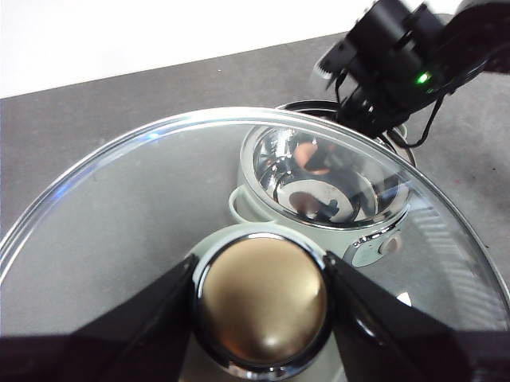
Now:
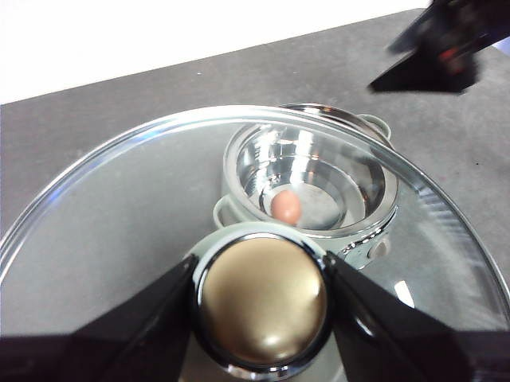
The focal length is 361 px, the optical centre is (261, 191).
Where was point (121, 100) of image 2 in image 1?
[143, 93]
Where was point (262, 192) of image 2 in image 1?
[277, 186]
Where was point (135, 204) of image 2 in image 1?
[153, 192]
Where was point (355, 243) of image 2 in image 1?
[367, 237]
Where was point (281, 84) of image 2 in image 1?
[300, 83]
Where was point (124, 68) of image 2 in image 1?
[148, 63]
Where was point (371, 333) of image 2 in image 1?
on the gripper
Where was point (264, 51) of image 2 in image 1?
[284, 50]
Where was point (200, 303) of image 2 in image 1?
moved
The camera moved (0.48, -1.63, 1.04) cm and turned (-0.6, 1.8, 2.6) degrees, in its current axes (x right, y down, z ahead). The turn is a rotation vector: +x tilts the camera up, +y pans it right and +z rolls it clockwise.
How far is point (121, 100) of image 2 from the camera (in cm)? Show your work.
Match in image 1: (143, 93)
Lens distortion: small
Without the rotation = (143, 93) rotated by (0.6, -1.8, -2.6) degrees = (125, 94)
Parallax in y = 94 − 100 = -6 px, too small to triangulate
Depth ≈ 73.2 cm
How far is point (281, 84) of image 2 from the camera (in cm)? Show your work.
Match in image 1: (300, 83)
Lens distortion: small
Without the rotation = (300, 83) rotated by (0.6, -1.8, -2.6) degrees = (284, 78)
Parallax in y = 78 − 84 = -6 px, too small to triangulate
Depth ≈ 79.5 cm
